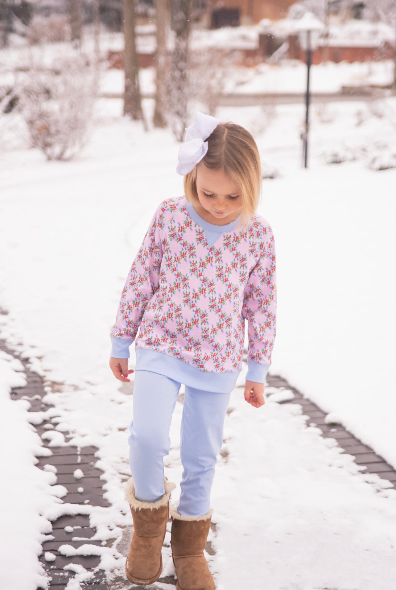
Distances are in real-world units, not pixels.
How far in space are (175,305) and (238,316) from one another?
0.69ft

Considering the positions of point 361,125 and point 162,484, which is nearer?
point 162,484

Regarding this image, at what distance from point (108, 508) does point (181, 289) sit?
105 centimetres

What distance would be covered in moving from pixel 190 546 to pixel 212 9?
44.2ft

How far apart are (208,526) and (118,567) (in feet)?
1.16

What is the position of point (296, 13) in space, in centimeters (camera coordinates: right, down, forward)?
(222, -634, 1405)

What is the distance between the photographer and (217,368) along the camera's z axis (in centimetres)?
186

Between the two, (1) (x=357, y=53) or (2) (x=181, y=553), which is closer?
(2) (x=181, y=553)

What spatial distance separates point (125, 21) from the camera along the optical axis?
501 inches

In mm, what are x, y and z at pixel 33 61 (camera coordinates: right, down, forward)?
(-2756, -3903, 10445)

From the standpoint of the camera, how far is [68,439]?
2930mm

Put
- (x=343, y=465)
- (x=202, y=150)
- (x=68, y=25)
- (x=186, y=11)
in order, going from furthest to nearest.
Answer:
(x=186, y=11) > (x=68, y=25) > (x=343, y=465) > (x=202, y=150)

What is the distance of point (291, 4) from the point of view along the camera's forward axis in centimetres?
1409

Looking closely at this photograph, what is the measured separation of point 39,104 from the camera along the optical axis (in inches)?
412

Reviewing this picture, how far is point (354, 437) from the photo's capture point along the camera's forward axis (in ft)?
10.1

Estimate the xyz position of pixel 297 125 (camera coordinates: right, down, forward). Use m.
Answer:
(2.24, -3.81, 14.09)

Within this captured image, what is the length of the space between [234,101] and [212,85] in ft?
7.52

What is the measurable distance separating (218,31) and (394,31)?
4.61m

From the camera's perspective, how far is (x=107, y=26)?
527 inches

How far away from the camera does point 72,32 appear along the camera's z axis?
36.2 ft

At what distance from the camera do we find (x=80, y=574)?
2059 millimetres

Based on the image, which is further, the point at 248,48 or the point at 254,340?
the point at 248,48

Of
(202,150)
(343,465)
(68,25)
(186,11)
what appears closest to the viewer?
(202,150)
